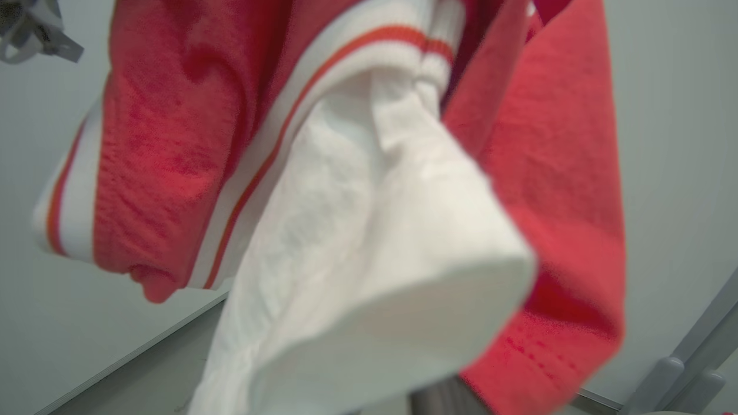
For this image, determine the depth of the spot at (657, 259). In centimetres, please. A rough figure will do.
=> 47 cm or so.
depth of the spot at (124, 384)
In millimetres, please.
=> Somewhere near 566 mm.
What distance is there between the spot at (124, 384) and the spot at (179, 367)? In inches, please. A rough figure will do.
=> Just about 4 in.
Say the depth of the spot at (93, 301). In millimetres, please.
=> That's 469 mm.
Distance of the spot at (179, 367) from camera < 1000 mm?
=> yes
